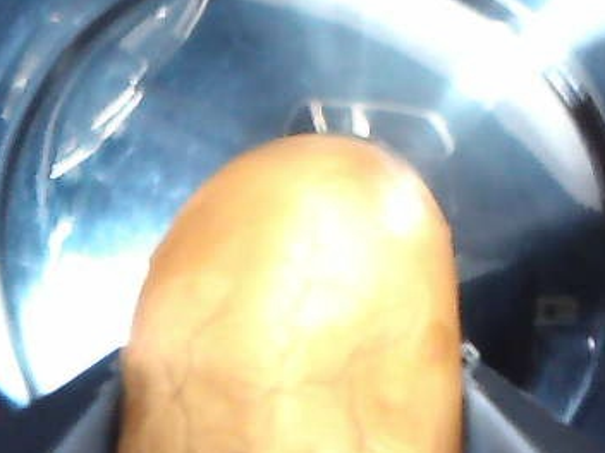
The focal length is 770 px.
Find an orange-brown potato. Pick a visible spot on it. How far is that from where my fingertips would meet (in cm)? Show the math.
Where the fingertips would meet: pixel (296, 363), depth ≈ 13.4 cm
Orange-brown potato: pixel (293, 431), depth ≈ 10.1 cm
Forward = object depth - fingertip depth = 10.1 - 13.4 = -3.3 cm
Right of the fingertips ≈ 0.0 cm
Down from the fingertips ≈ 0.3 cm
Distance = √(forward² + right² + down²) = √((-3.3)² + 0.0² + 0.3²) = 3.3 cm
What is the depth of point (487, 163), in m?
0.202
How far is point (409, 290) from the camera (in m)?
0.115
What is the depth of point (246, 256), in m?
0.110
